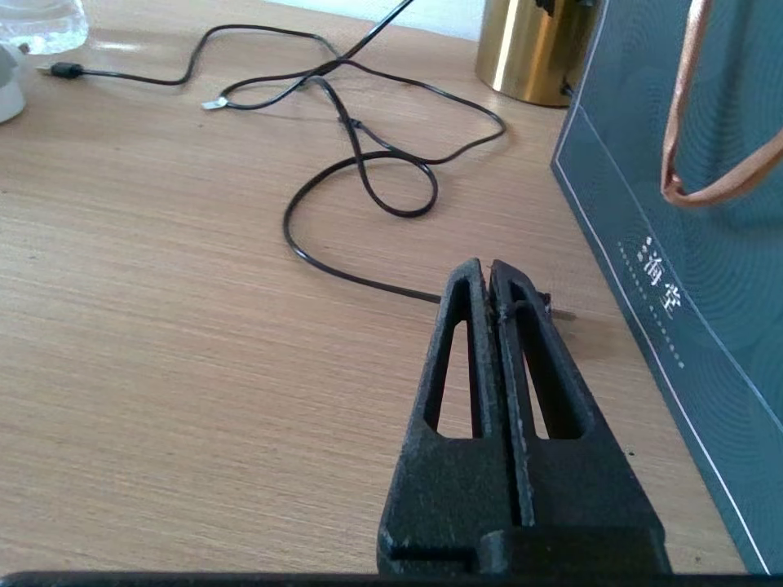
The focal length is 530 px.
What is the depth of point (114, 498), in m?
0.212
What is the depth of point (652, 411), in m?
0.273
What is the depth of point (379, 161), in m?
0.396
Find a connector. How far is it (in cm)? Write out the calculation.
Pixel: (65, 70)
Opposite edges: (37, 70), (84, 70)
Apparent size = 84 − 37 = 47 px
Physical size ≈ 3.8 cm
Depth = focal length × physical size ÷ apparent size = 530 × 3.8 ÷ 47 = 42.9 cm
